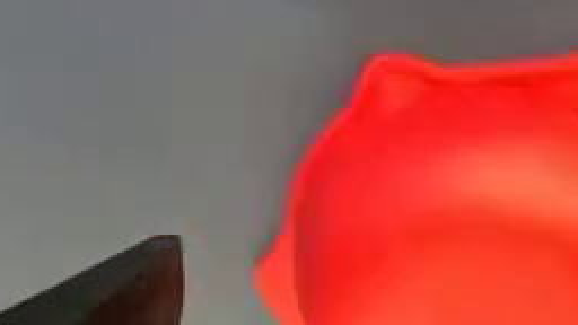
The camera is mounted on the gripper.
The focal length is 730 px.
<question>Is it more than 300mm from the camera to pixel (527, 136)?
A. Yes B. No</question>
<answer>B.</answer>
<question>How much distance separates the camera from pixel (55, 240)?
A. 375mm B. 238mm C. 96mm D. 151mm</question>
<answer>D.</answer>
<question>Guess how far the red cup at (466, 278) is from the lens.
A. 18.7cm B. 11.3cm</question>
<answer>B.</answer>
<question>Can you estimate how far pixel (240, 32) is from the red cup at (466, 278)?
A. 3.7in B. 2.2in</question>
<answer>B.</answer>
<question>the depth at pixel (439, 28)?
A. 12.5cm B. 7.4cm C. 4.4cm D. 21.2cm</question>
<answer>A.</answer>
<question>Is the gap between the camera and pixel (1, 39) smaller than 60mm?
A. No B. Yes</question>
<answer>A.</answer>
